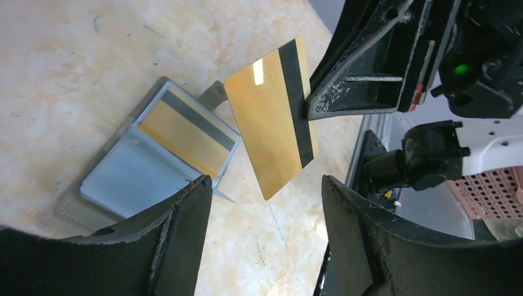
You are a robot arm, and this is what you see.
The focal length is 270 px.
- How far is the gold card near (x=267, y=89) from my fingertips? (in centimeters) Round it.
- It's 5 centimeters.
